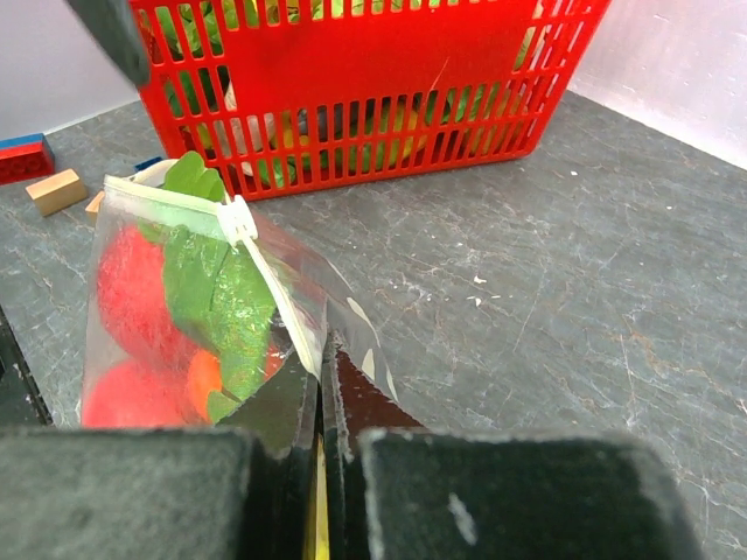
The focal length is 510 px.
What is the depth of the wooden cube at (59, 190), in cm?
50.0
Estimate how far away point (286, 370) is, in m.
0.108
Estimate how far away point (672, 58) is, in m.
0.581
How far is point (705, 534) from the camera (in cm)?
31.3
